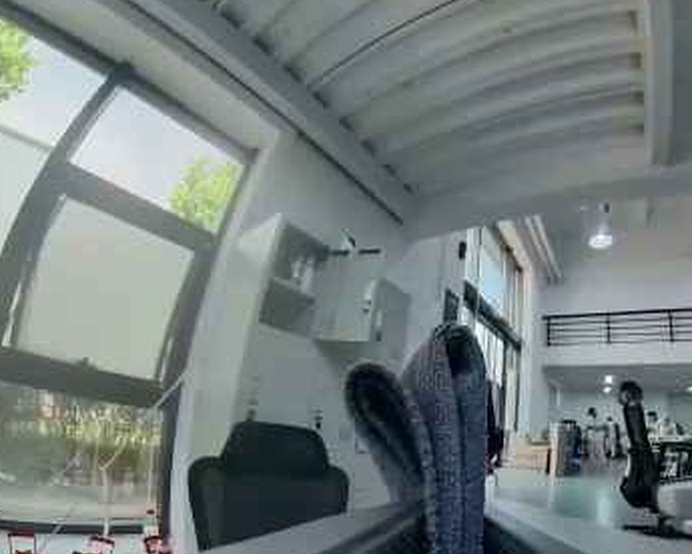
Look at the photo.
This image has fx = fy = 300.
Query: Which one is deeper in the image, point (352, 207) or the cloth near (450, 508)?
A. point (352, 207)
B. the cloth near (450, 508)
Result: A. point (352, 207)
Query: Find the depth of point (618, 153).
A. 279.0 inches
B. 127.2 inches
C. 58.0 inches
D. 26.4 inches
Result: C. 58.0 inches
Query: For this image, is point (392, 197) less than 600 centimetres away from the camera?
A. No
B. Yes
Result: B. Yes
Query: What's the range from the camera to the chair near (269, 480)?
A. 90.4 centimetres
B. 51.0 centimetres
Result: A. 90.4 centimetres
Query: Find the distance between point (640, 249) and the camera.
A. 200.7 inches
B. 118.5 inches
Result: A. 200.7 inches
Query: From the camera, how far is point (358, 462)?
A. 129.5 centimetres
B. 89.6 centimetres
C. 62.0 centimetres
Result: A. 129.5 centimetres
